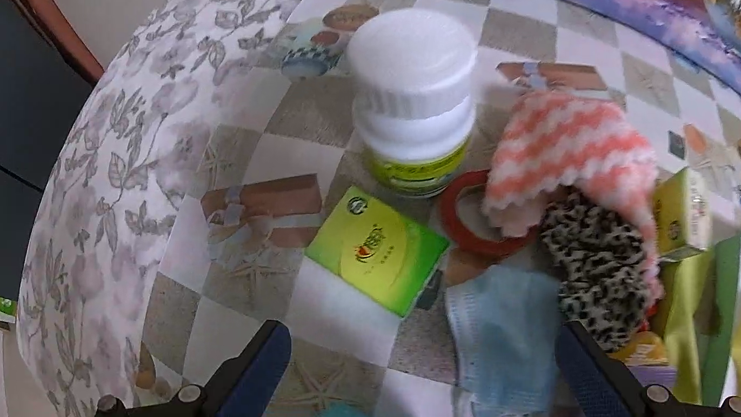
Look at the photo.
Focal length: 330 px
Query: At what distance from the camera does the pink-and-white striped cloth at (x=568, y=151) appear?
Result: 15.9 centimetres from the camera.
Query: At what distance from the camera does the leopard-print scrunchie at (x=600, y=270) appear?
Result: 15.4 centimetres from the camera.
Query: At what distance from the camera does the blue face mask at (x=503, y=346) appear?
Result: 15.9 centimetres from the camera.
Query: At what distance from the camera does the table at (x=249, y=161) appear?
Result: 21.3 centimetres from the camera.
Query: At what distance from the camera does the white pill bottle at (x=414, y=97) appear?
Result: 11.0 centimetres from the camera.
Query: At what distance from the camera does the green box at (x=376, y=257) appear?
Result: 16.9 centimetres from the camera.
